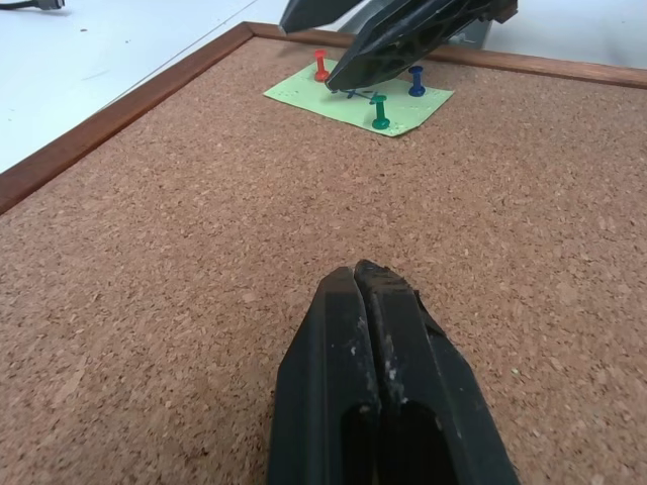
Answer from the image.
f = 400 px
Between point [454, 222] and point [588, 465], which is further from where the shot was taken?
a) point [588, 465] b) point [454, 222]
b)
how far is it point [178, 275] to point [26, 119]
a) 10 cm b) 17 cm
b)
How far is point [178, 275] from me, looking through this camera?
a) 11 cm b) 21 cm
a)
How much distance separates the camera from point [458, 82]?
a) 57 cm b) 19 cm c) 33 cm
b)
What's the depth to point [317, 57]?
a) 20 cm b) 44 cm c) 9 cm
a)
